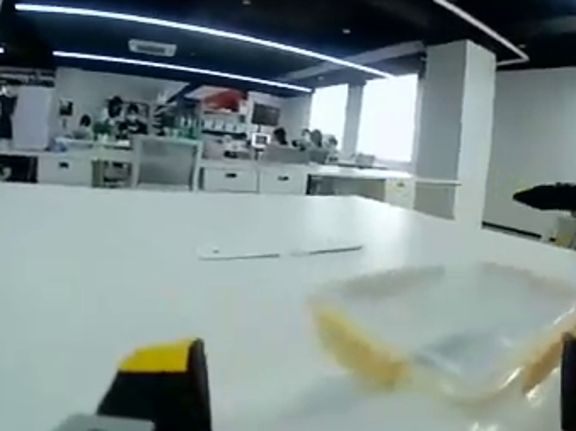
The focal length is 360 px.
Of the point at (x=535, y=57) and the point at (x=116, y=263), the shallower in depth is the point at (x=116, y=263).
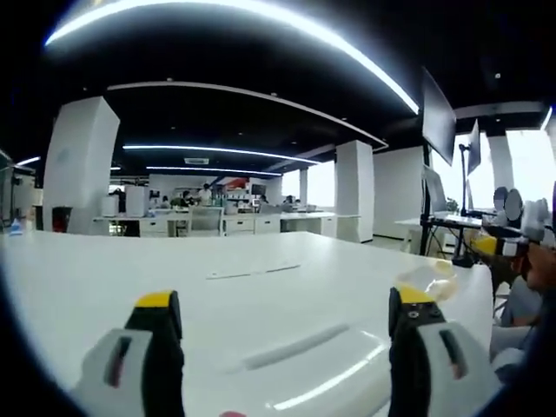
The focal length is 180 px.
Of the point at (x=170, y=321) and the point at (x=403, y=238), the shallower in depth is the point at (x=170, y=321).
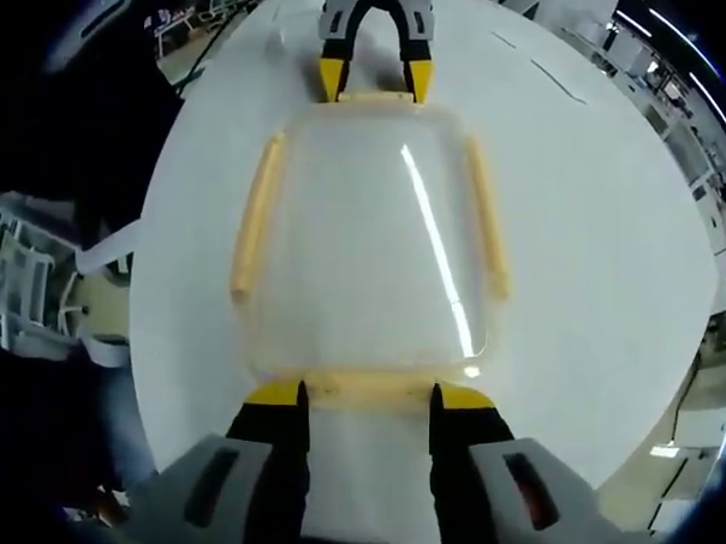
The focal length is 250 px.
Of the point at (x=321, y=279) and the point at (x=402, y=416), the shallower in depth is the point at (x=402, y=416).
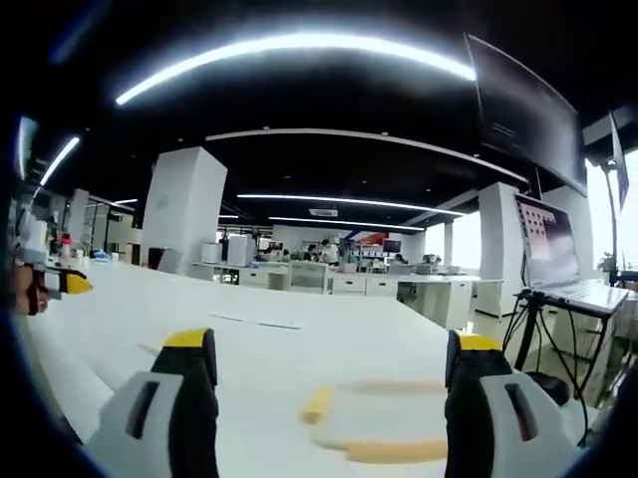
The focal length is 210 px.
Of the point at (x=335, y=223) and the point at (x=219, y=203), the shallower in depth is the point at (x=219, y=203).
